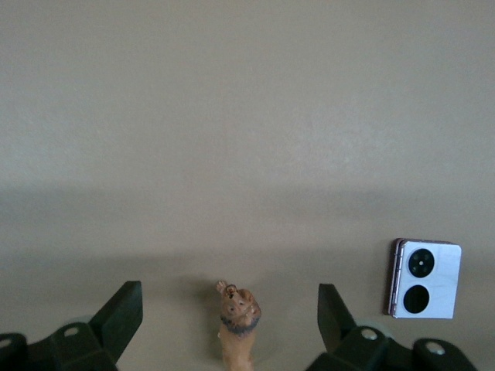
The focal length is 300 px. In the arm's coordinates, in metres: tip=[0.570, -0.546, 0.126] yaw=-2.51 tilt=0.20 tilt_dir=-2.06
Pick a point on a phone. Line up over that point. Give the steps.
Phone: at (427, 266)
Going straight down, the gripper lands at: (215, 252)
Error right in the image ≈ 0.227 m
Error up in the image ≈ -0.026 m
Image right, in the arm's axes = (cos(yaw), sin(yaw)) = (cos(-2.51), sin(-2.51)) = (-0.807, -0.590)
Image up, in the arm's axes = (-sin(yaw), cos(yaw)) = (0.590, -0.807)
Move = error right * image right + error up * image up = 0.227 * (-0.807, -0.590) + (-0.026) * (0.590, -0.807) = (-0.199, -0.113) m
Goal = tip + move = (0.570, -0.546) + (-0.199, -0.113) = (0.371, -0.659) m
Distance to move = sqrt((-0.199)^2 + (-0.113)^2) = 0.229 m
Lined up to begin with (within 0.02 m)? 0.229 >= 0.02, so no
